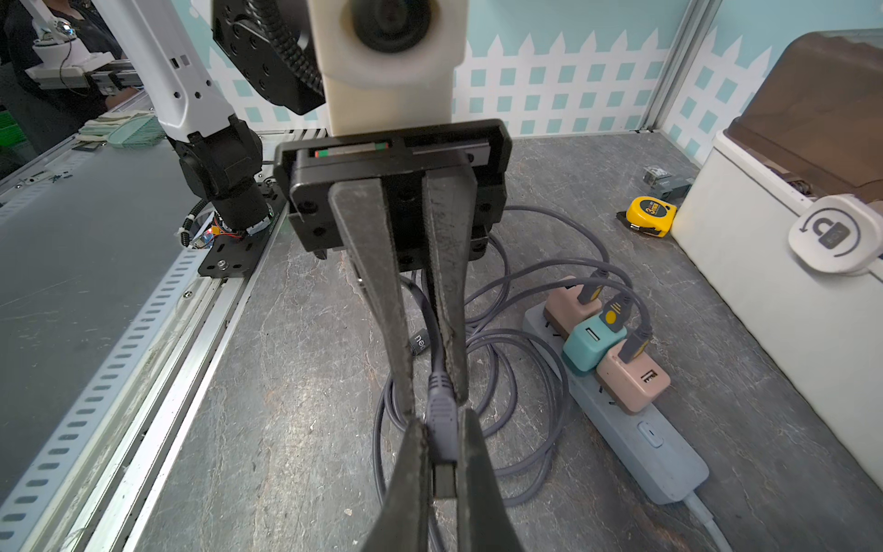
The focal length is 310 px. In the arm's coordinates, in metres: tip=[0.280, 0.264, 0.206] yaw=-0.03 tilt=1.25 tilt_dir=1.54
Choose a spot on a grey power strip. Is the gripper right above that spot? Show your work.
Grey power strip: at (660, 458)
Going straight down, the gripper lands at: (436, 534)
Offset right in the picture ~ 0.172 m
Offset up in the picture ~ 0.040 m
Picture right, in the arm's axes = (cos(yaw), sin(yaw)) = (cos(-0.03), sin(-0.03)) = (1.000, -0.030)
Picture up, in the arm's axes = (-sin(yaw), cos(yaw)) = (0.030, 1.000)
Move = offset right * picture right + offset up * picture up = 0.172 * (1.000, -0.030) + 0.040 * (0.030, 1.000) = (0.173, 0.035) m
New position = tip + move = (0.280, 0.264) + (0.173, 0.035) = (0.453, 0.299) m
Length of the move = sqrt(0.173**2 + 0.035**2) = 0.177 m
Lined up (within 0.02 m)? 0.177 >= 0.02, so no
